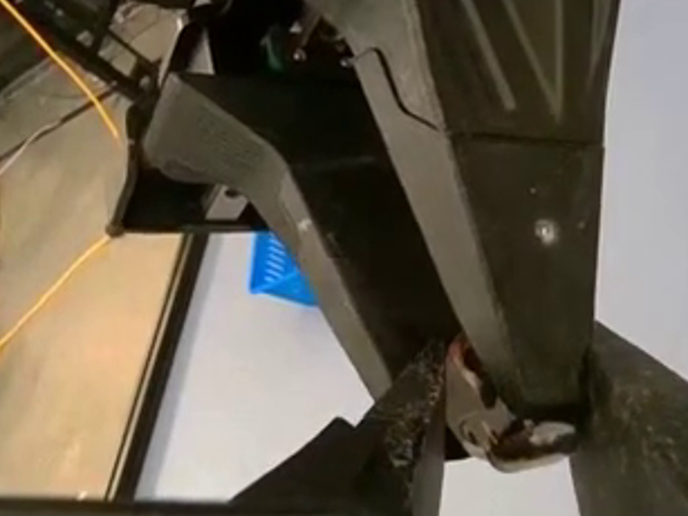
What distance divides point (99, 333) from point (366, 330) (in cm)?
264.0

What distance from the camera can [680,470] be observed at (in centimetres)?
6.4

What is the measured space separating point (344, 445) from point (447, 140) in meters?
0.04

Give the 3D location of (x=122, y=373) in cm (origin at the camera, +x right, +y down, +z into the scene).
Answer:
(-68.7, 36.0, 236.7)

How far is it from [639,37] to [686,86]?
2.57 inches

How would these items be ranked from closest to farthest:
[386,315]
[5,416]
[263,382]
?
[386,315], [263,382], [5,416]

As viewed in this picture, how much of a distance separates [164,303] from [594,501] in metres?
0.64

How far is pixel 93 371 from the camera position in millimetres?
2492

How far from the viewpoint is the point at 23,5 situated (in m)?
2.34

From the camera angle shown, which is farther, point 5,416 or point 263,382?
point 5,416

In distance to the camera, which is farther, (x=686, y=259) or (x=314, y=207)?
(x=686, y=259)

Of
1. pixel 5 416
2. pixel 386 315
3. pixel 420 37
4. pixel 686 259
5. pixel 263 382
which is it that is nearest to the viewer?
pixel 420 37

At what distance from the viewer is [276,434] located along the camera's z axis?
0.53m

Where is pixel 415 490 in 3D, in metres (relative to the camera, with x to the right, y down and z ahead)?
(0.007, 0.021, 0.066)

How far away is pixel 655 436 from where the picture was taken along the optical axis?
0.230 ft

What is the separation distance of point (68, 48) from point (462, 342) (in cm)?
284.5

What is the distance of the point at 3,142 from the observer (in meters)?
4.44

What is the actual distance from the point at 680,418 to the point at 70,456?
97.87 inches

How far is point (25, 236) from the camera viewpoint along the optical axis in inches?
137.30

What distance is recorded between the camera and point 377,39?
0.297 ft

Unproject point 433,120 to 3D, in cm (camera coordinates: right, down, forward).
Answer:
(1.1, -1.6, 8.5)

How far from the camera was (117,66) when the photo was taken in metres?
3.35

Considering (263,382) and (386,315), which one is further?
(263,382)
